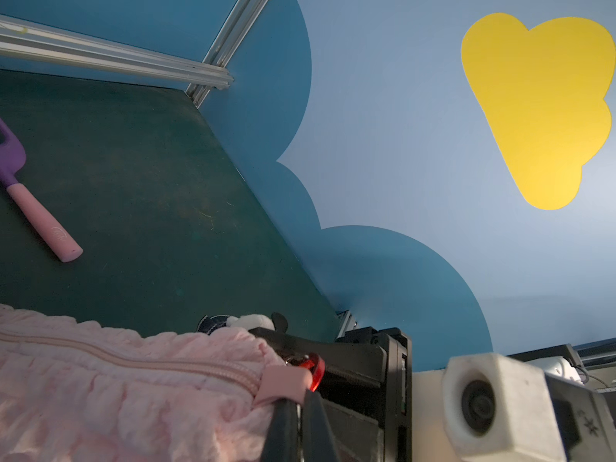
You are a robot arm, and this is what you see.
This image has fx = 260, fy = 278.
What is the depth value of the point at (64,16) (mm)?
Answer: 398
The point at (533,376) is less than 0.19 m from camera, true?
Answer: Yes
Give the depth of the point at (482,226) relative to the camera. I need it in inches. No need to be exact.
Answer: 23
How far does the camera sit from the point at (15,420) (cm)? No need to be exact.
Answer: 13
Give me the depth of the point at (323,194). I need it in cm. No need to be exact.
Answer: 68
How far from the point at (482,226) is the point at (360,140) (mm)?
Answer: 323
